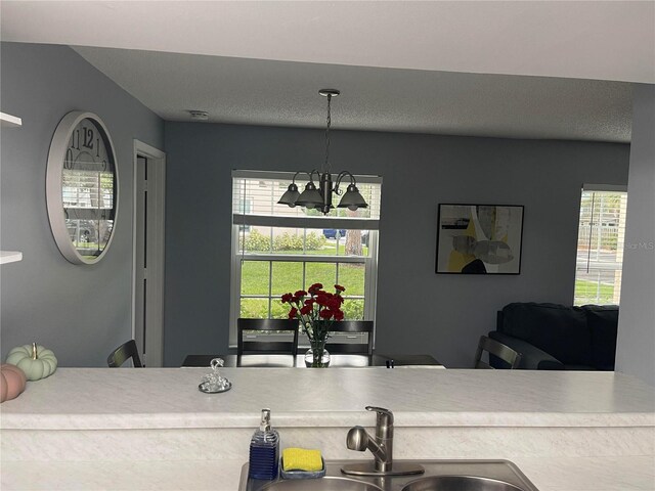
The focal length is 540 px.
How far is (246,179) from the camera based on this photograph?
4840mm

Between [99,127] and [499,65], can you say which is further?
[99,127]

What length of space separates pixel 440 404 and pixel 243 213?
345cm

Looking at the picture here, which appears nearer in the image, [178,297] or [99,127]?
[99,127]

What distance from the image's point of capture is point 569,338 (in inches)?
179

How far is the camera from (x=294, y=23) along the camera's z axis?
1.35m

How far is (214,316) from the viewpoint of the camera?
4879 millimetres

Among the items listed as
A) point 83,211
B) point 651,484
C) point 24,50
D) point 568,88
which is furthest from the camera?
point 568,88

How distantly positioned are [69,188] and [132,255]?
1370 mm

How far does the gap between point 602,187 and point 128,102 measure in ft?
14.0

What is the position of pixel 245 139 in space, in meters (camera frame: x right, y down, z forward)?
(-0.73, -0.93, 4.79)

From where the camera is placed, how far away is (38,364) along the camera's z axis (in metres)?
1.72

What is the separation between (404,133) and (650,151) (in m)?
3.01

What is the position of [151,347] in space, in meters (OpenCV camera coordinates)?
(-1.51, 0.88, 4.69)

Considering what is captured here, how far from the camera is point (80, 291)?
2707 millimetres

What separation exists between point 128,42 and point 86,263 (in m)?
1.43

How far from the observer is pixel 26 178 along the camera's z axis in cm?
206

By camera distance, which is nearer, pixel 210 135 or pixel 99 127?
pixel 99 127

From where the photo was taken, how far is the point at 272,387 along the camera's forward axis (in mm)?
1794

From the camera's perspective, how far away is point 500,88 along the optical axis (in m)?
3.12

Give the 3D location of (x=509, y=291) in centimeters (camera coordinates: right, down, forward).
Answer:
(172, 43, 515)

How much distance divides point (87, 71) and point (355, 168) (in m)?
2.61

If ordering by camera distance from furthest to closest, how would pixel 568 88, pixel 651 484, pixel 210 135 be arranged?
1. pixel 210 135
2. pixel 568 88
3. pixel 651 484
